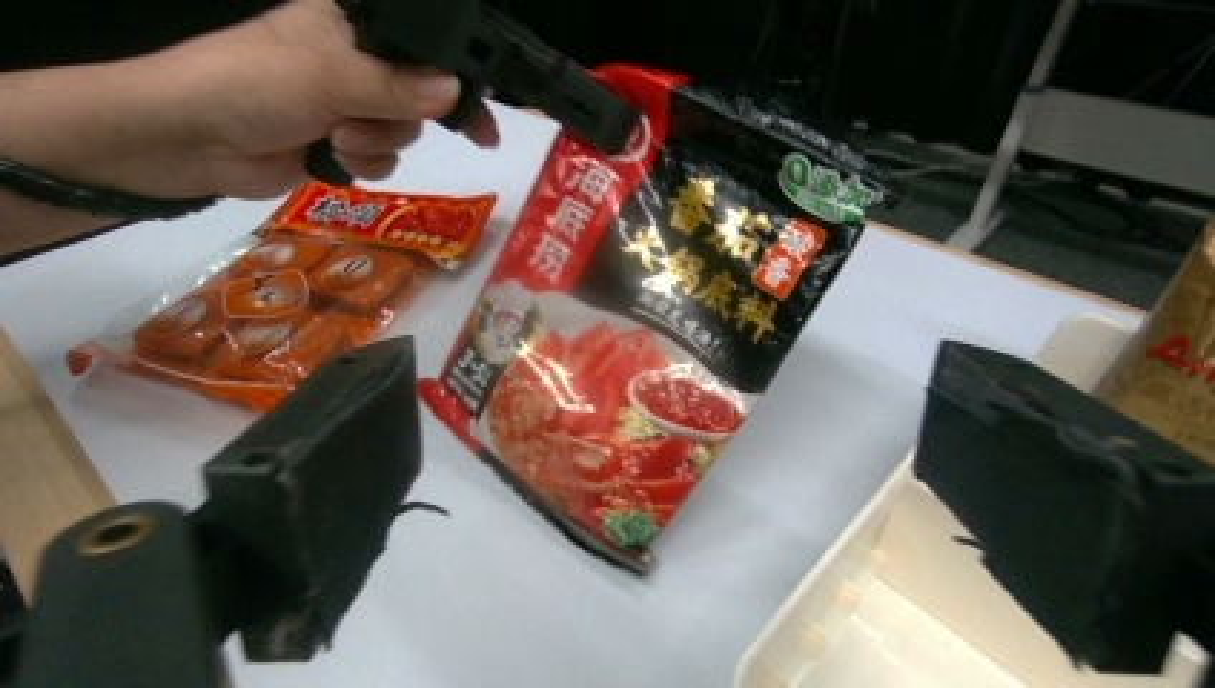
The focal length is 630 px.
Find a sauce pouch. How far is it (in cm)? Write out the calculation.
Location: (680, 242)
Opposite edges: (513, 487), (763, 109)
Span in the image = √((763 − 513)² + (487 − 109)²) = 453 px
True span ≈ 20.0 cm
Depth = focal length × true span / span in the image = 630 × 20.0 / 453 = 27.8 cm
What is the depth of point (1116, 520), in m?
0.06
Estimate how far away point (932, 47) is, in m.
1.93
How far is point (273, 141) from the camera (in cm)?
26.4
